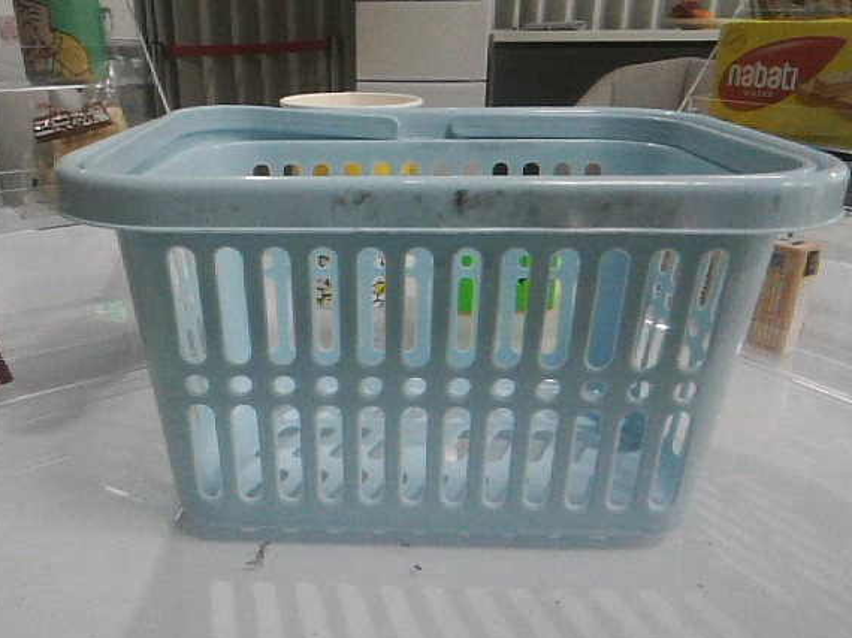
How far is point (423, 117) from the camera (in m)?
0.47
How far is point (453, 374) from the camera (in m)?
0.31
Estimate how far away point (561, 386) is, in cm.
31.4
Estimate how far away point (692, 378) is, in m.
0.31
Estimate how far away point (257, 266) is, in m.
0.29
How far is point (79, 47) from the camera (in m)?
0.59
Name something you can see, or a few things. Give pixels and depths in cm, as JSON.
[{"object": "bagged bread in clear wrapper", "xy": [60, 129], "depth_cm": 54.5}, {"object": "beige armchair background", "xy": [674, 84], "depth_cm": 163.0}, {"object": "green cartoon snack box", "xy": [62, 42], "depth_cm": 58.6}, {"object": "yellow nabati wafer box", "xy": [791, 78], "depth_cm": 58.7}, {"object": "white paper cup", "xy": [314, 99], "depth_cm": 66.8}, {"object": "beige small carton box", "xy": [798, 259], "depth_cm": 52.2}]
